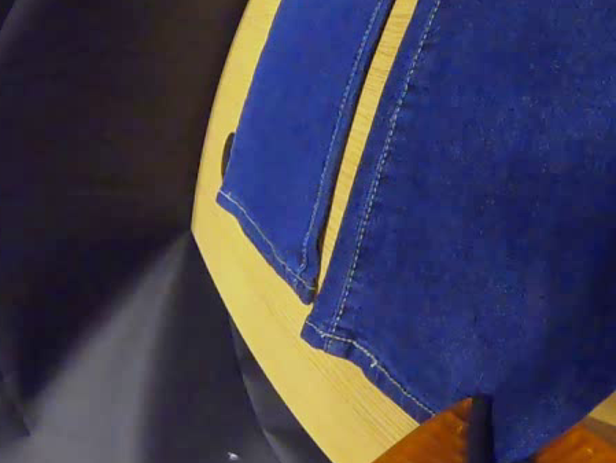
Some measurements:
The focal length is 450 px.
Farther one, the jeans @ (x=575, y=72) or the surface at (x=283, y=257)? The surface at (x=283, y=257).
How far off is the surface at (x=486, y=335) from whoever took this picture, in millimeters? Around 140 millimeters.
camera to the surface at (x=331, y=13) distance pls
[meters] Around 0.268 meters.
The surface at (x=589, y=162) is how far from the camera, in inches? Around 4.1 inches.
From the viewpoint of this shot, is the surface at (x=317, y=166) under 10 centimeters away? Nope.
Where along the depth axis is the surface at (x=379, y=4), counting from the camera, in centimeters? Around 21.4 centimeters.
